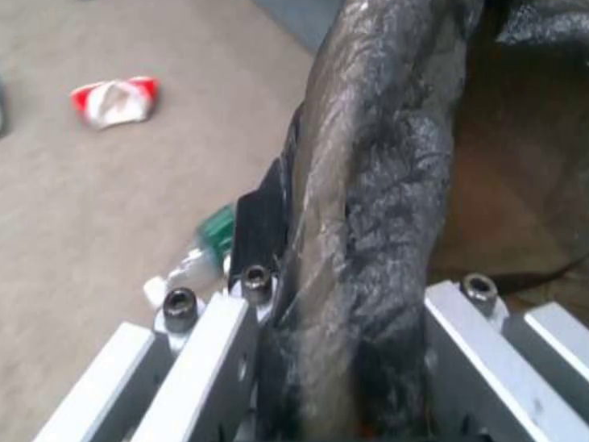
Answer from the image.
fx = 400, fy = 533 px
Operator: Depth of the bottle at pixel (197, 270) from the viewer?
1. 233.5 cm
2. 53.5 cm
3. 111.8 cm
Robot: 2
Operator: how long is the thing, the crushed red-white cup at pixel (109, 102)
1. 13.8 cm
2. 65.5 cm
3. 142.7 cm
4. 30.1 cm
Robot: 1
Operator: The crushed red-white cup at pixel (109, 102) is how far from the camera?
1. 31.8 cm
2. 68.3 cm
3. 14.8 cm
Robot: 2
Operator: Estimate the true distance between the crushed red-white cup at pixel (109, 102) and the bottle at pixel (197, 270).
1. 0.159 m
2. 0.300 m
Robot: 2
